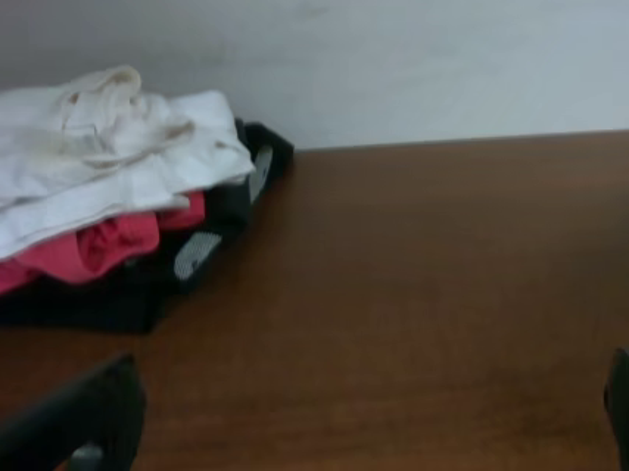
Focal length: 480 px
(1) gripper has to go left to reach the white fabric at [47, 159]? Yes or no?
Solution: yes
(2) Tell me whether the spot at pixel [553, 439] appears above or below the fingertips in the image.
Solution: below
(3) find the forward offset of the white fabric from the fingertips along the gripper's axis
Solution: ~9.5 inches
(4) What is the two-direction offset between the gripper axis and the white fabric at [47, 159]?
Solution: left 9.1 inches / down 1.7 inches
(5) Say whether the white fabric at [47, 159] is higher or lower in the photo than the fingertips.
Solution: higher
